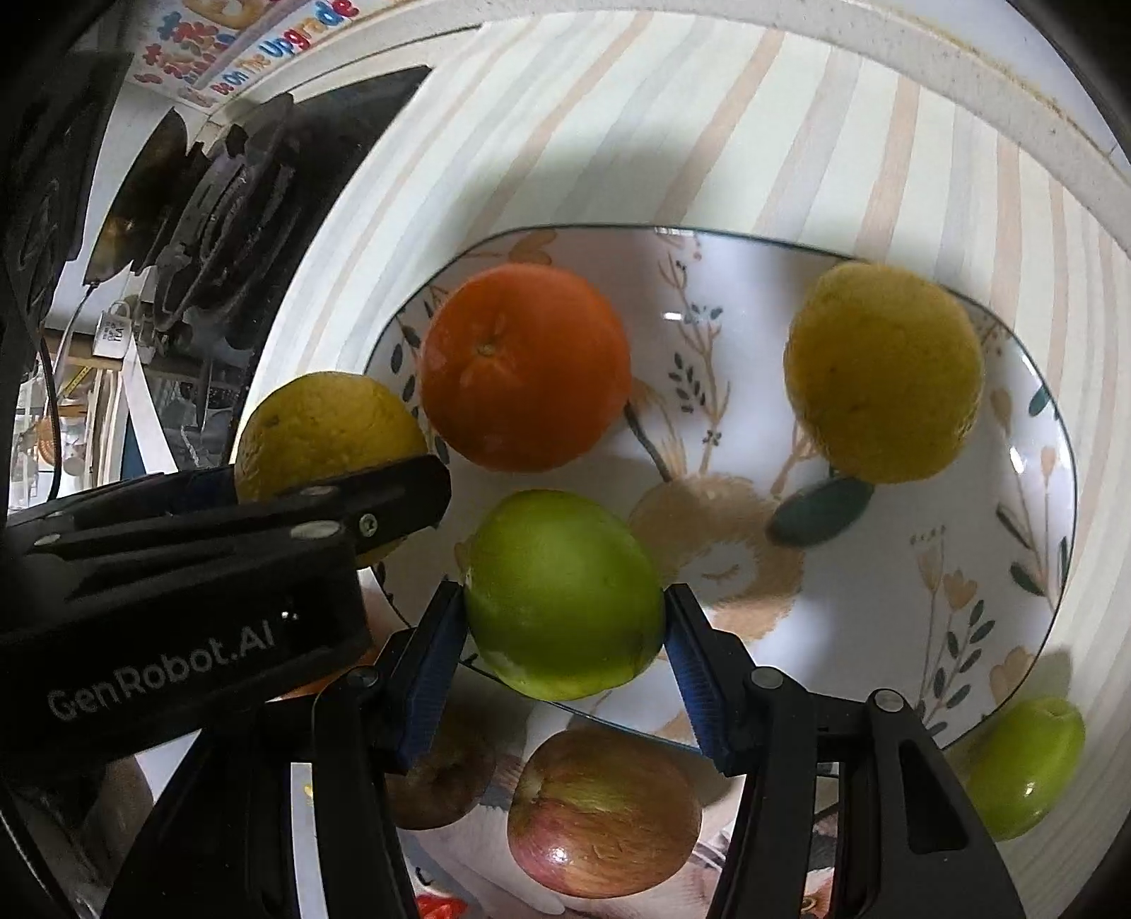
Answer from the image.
<question>Work out the camera-relative left/right, up/down and forward/back move that takes the orange fruit at [524, 358] to the spot where the floral oval tray at [716, 467] is. A rough figure will do.</question>
<answer>right: 6 centimeters / down: 3 centimeters / forward: 3 centimeters</answer>
<question>Where the green fruit at [563, 588] is the reference, is the yellow fruit at [885, 371] right or left of it in the photo?</question>
<answer>right</answer>
<question>I'm curious, is the orange fruit at [524, 358] wider than 3 centimeters? Yes or no?</question>
<answer>yes</answer>
<question>Against the yellow fruit at [885, 371], is the floral oval tray at [716, 467] nearer to or farther from the camera? Reply closer or farther.</question>
<answer>farther</answer>
<question>Would the green fruit at [563, 588] be narrow enough to fit between fingers spread 10 centimeters apart? Yes or no?</question>
<answer>yes</answer>
<question>Assuming the orange fruit at [524, 358] stays put, should the green fruit at [563, 588] be carried down or up in the picture to reach it?</question>
<answer>up</answer>
